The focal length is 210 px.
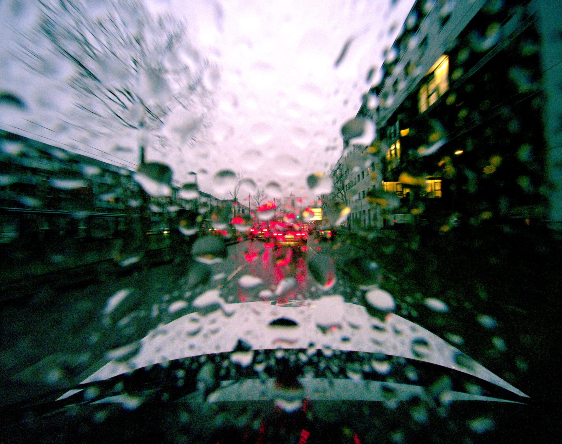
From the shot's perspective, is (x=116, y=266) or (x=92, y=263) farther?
(x=116, y=266)

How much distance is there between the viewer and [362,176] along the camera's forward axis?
3789 centimetres

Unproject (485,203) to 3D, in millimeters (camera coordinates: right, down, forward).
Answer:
(28367, -2351, 29724)

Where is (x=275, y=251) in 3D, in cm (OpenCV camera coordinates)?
(-48, 151, 1049)

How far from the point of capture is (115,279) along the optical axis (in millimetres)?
6132

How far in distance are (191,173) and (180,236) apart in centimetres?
434

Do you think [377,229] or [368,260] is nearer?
[368,260]

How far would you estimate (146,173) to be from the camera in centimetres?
952

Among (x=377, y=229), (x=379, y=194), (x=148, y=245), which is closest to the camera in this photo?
(x=148, y=245)

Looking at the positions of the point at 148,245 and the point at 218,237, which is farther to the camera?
the point at 218,237

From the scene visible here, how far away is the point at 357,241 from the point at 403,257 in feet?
23.9

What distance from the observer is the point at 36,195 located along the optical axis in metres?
33.3

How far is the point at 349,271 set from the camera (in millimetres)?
6116

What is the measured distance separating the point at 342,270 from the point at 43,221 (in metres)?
21.3

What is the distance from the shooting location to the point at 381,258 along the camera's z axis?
26.3ft

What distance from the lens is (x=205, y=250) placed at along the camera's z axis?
12.5m

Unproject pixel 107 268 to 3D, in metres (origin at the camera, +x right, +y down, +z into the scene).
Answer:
(-5.70, 1.50, 6.77)

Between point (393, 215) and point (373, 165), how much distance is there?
20.1 meters

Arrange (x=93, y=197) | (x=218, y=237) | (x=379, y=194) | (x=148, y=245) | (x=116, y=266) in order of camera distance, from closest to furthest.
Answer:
(x=116, y=266), (x=148, y=245), (x=218, y=237), (x=379, y=194), (x=93, y=197)

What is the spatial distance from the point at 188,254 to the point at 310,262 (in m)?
6.18

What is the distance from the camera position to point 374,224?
3252 centimetres

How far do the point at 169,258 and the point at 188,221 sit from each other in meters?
3.57

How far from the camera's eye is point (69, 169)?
126 feet
